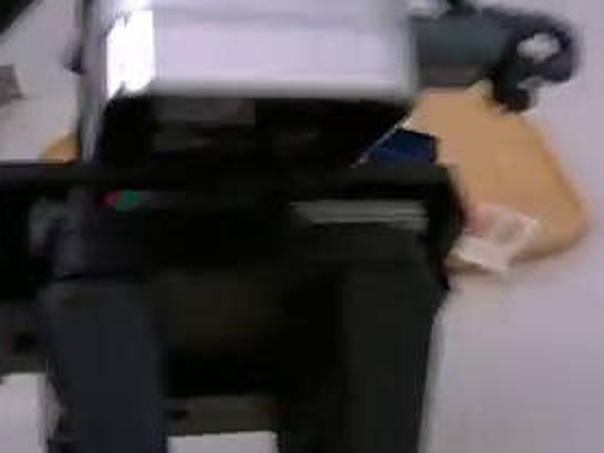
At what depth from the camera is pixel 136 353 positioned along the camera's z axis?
144 mm

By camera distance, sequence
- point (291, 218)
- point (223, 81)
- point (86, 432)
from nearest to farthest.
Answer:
point (223, 81), point (86, 432), point (291, 218)

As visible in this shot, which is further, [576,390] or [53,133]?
[53,133]

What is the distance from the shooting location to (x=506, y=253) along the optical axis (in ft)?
1.57

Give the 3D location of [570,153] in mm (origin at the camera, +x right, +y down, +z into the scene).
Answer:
(179, -50, 581)

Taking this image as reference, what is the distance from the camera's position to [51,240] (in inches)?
6.24

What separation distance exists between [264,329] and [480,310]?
0.32 meters

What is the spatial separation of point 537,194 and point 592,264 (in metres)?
0.07

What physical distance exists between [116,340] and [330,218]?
0.162 feet

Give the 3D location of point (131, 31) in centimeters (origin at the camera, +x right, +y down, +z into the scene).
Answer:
(-2.0, -2.3, 10.0)

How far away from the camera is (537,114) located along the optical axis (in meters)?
0.63

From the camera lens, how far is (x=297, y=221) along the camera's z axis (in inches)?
6.53

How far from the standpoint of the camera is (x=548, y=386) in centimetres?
42.7

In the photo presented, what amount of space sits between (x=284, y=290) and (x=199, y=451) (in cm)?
28.7

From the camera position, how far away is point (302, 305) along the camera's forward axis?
0.571 feet

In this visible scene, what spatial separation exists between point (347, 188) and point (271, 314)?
0.03 meters

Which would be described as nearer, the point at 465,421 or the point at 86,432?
the point at 86,432

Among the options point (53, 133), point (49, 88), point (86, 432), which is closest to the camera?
point (86, 432)

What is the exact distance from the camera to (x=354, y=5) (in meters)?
0.11

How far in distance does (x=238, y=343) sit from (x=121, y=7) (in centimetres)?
9.7

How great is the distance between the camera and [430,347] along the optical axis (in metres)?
0.16

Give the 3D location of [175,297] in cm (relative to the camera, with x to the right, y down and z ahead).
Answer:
(-2.4, 1.3, 16.1)

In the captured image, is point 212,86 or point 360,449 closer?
point 212,86
